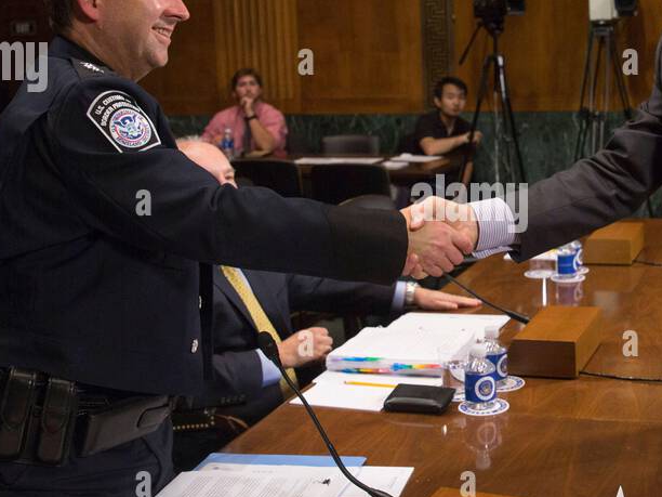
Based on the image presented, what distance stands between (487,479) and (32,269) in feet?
2.47

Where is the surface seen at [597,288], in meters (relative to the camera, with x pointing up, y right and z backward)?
(-0.11, 0.74, -3.00)

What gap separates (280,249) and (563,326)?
80 cm

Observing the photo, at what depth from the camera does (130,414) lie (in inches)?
68.1

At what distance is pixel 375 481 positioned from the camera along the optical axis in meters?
1.70

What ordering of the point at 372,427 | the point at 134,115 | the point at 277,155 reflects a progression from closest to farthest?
the point at 134,115
the point at 372,427
the point at 277,155

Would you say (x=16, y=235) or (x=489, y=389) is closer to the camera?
(x=16, y=235)

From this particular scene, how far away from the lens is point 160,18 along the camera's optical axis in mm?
1818

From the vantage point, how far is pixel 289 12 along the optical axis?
25.5 feet

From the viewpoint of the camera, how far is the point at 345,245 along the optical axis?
180cm

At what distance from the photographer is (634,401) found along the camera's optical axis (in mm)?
2020

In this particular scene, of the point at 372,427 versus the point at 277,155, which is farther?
the point at 277,155

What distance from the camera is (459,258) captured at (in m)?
2.09

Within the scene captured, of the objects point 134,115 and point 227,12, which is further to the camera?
point 227,12

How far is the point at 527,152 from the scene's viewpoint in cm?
720

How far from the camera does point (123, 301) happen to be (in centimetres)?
172

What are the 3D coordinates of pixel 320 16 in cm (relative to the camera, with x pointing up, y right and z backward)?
(159, -6, -768)

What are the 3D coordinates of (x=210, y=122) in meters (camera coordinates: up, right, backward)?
(0.86, -0.82, -7.77)

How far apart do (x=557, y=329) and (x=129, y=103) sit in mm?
1050

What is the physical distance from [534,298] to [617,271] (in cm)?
47

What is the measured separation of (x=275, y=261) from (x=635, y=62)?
568 centimetres

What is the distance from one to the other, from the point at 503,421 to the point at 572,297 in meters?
1.00

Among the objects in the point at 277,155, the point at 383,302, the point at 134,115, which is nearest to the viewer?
the point at 134,115
